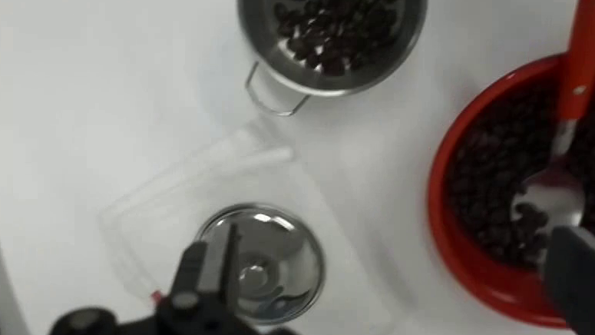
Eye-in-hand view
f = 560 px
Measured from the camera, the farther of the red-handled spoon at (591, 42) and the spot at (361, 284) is the spot at (361, 284).
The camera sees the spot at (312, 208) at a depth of 0.371m.
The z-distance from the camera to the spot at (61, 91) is 0.386m.
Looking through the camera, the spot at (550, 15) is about 0.337m away.
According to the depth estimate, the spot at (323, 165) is 0.376m from the camera.
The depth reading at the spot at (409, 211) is 0.378m.
